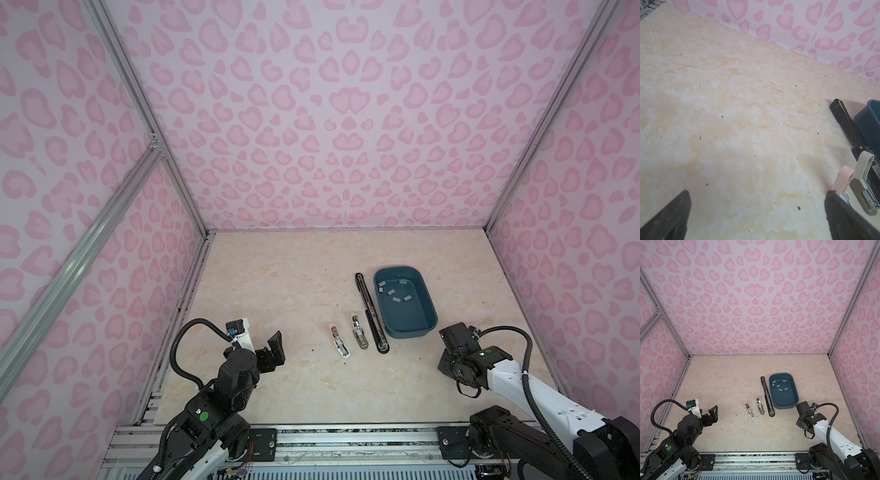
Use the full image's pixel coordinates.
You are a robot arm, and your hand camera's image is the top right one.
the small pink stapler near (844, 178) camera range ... 23 cm
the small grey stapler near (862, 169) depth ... 27 cm
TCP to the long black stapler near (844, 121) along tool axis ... 27 cm
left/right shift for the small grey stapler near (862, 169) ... Right: 21 cm
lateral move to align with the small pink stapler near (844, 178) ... Right: 15 cm
